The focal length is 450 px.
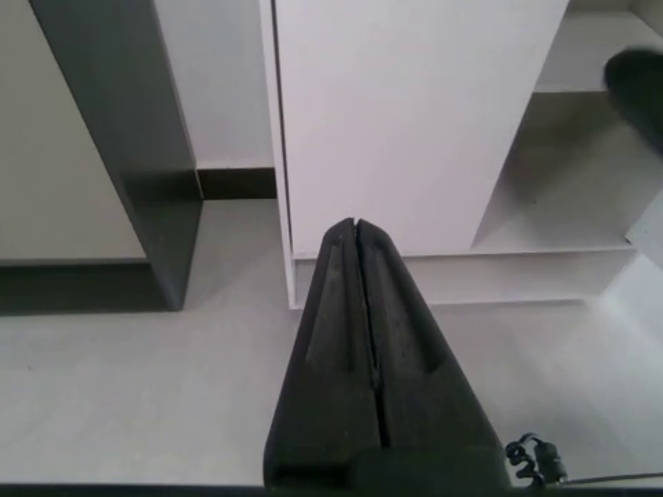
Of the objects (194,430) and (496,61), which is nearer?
(496,61)

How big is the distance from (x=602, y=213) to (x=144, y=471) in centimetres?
79.9

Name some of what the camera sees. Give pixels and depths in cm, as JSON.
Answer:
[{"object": "floor", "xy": [84, 388], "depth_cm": 68.9}]

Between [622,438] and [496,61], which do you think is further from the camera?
[622,438]

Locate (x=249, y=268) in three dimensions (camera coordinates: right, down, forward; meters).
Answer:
(-0.156, 0.039, 0.850)

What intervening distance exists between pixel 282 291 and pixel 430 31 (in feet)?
1.674

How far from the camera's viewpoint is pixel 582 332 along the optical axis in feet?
2.580

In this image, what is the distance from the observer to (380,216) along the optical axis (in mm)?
630

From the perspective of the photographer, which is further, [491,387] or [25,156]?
[491,387]

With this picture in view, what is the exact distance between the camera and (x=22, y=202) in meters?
0.567

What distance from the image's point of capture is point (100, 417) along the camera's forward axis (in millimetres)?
661

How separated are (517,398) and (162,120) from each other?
28.10 inches

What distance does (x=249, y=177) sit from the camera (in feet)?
3.056

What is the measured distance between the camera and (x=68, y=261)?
2.155 ft

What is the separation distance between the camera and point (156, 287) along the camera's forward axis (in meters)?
0.785

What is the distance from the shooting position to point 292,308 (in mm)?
790

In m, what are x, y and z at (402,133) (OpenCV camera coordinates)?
(0.083, -0.135, 0.533)

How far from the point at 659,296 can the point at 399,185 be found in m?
0.598
